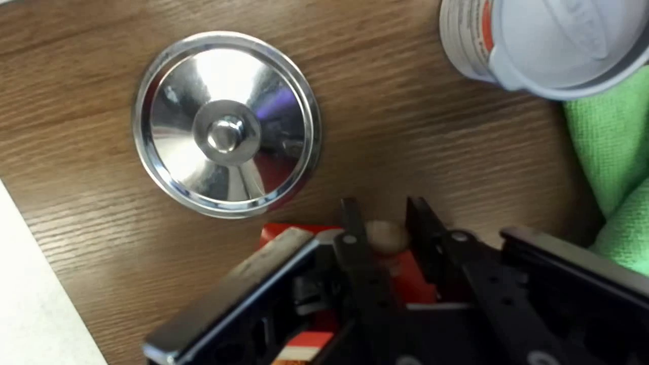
which is deeper the can near [557, 48] or the metal lid
Answer: metal lid
What gripper opening do I need for the metal lid, in m? Leave out the unit.
Answer: 0.102
What depth would a depth sensor at the camera report for the green cloth, in m? Leave out the unit.
Answer: 0.179
